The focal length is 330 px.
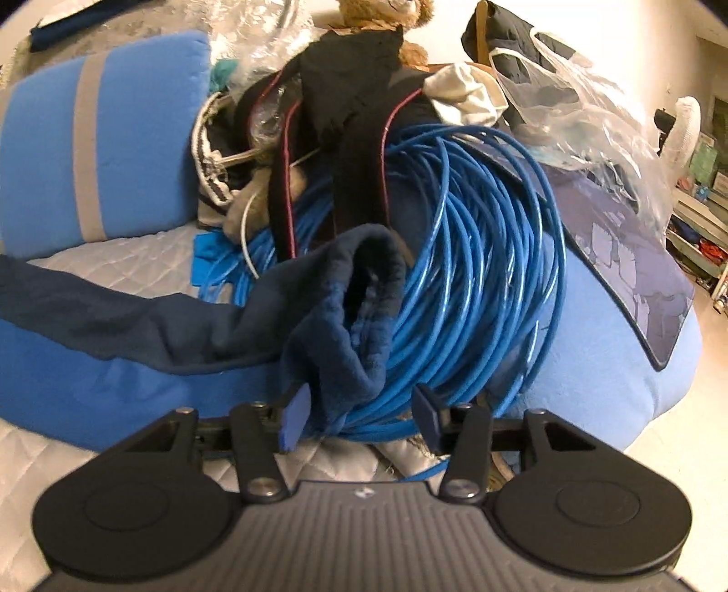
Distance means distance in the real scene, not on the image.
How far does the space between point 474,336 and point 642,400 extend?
0.149m

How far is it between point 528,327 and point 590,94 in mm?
481

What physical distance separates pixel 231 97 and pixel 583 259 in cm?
51.0

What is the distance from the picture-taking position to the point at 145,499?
4.5 centimetres

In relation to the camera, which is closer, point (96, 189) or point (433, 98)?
point (433, 98)

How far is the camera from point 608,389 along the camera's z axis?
0.188m

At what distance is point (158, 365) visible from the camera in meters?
0.246

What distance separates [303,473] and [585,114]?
2.035 feet

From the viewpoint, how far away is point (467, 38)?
61.7 cm

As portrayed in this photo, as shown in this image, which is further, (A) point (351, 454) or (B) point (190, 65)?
(B) point (190, 65)

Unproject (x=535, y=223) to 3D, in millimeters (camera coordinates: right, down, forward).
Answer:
(130, -63, 222)

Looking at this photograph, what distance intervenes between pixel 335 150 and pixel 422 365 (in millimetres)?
256

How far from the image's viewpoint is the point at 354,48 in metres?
0.380

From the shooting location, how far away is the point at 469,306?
0.705 feet

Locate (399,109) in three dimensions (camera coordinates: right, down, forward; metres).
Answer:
(0.038, -0.198, 0.295)

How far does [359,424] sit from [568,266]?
196 millimetres

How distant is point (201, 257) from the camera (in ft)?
1.374

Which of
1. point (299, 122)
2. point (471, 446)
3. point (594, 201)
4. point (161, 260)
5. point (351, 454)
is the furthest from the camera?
point (161, 260)

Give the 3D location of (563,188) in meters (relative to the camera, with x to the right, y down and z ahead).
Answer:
(0.201, -0.119, 0.278)

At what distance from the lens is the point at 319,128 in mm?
345

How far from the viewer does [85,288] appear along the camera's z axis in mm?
310

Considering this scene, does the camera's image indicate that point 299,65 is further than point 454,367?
Yes

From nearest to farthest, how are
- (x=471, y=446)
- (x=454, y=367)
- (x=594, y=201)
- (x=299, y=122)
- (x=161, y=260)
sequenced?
1. (x=471, y=446)
2. (x=454, y=367)
3. (x=594, y=201)
4. (x=299, y=122)
5. (x=161, y=260)
